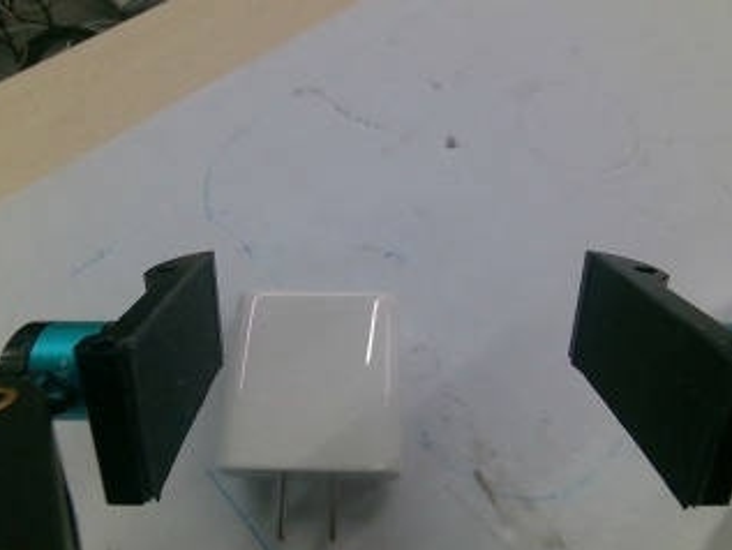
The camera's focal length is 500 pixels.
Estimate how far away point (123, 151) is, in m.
0.204
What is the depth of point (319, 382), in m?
0.131
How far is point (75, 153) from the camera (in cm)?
22.2
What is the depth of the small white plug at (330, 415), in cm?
12.9
